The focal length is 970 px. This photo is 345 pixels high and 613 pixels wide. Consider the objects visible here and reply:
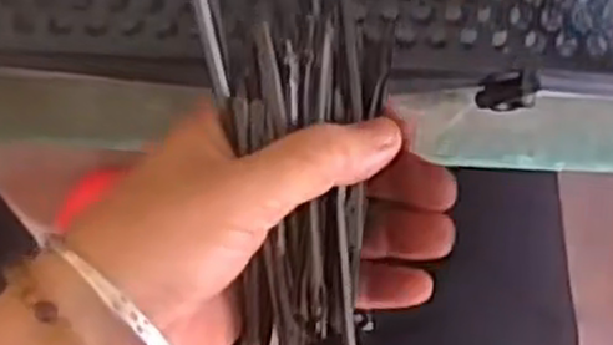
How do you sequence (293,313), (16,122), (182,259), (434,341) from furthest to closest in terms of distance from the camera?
(434,341), (16,122), (293,313), (182,259)

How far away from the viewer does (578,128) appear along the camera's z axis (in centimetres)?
43.3

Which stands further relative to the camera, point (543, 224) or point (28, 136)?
point (543, 224)

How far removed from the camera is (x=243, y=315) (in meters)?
0.320

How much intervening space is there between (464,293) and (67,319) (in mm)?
254

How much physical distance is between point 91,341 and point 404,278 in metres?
0.109

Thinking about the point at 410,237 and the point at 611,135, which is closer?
the point at 410,237

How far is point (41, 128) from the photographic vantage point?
1.366ft

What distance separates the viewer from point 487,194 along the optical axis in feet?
1.628

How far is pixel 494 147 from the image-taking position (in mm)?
433

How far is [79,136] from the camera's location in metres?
0.420

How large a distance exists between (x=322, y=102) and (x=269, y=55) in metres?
0.024

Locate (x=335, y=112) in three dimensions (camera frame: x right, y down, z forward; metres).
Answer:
(0.010, -0.020, 0.319)

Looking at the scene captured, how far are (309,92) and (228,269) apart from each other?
6.5 cm

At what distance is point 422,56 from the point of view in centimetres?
34.8

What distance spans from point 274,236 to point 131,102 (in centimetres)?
13.4

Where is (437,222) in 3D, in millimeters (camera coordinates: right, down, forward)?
(43, 16, 320)

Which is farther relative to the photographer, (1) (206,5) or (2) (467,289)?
(2) (467,289)

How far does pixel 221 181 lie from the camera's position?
11.21 inches

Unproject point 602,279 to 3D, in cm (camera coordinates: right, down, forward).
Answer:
(33.5, 12.1, 109.1)

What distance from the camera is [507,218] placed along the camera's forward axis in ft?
1.645

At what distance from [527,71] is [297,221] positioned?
103 mm

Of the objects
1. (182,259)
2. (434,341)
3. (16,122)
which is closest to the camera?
(182,259)
